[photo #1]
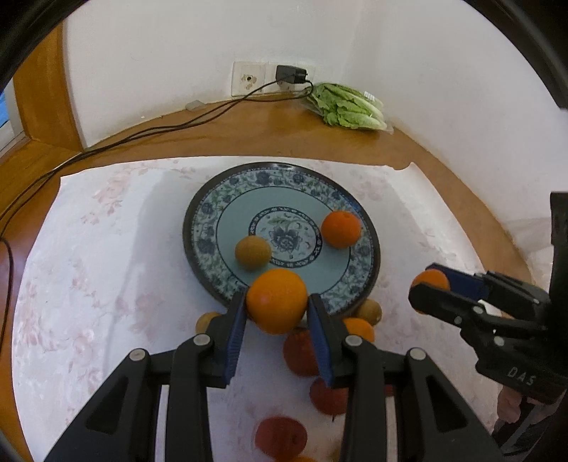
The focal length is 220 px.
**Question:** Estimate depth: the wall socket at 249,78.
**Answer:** 15.4 inches

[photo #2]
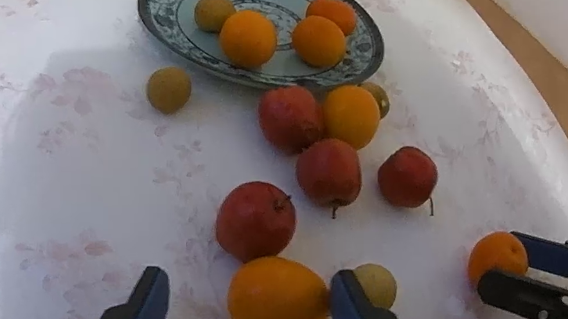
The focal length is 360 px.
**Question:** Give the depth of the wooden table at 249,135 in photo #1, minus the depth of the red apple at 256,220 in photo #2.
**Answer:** 7.4 inches

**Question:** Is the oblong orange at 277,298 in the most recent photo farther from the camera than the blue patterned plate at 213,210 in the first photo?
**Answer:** no

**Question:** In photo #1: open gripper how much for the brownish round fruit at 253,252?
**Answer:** 1.1 inches

